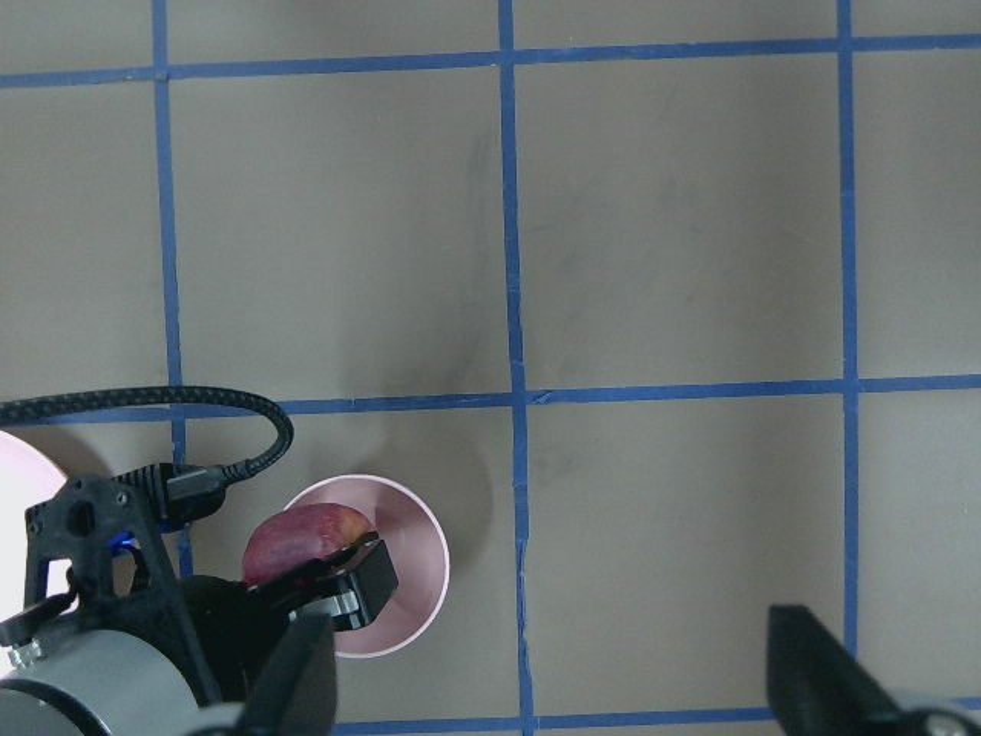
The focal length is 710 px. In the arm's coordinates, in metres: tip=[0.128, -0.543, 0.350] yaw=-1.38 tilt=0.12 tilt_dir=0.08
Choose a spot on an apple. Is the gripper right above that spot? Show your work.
Apple: at (308, 532)
Going straight down, the gripper lands at: (509, 458)
Offset right in the picture: about -0.107 m
Offset up in the picture: about -0.020 m
Picture right, in the arm's axes = (cos(yaw), sin(yaw)) = (cos(-1.38), sin(-1.38)) = (0.190, -0.982)
Picture up, in the arm's axes = (-sin(yaw), cos(yaw)) = (0.982, 0.190)
Move = offset right * picture right + offset up * picture up = -0.107 * (0.190, -0.982) + (-0.020) * (0.982, 0.190) = (-0.040, 0.101) m
New position = tip + move = (0.128, -0.543) + (-0.040, 0.101) = (0.088, -0.442) m
Length of the move = sqrt((-0.040)^2 + 0.101^2) = 0.109 m
Lined up (within 0.02 m)? 0.109 >= 0.02, so no
